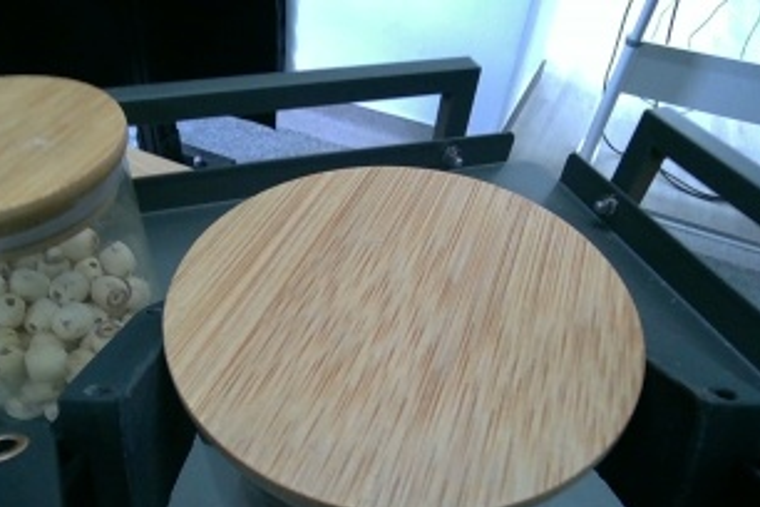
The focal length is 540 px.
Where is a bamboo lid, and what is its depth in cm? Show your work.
Pixel: (403, 336)
Edge pixels: (167, 347), (642, 347)
Span in pixels = 642 - 167 = 475 px
True span ≈ 5.2 cm
Distance = focal length · true span / span in pixels = 540 · 5.2 / 475 = 5.9 cm
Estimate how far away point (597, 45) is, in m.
2.38
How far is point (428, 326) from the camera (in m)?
0.06
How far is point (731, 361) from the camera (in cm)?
19.1
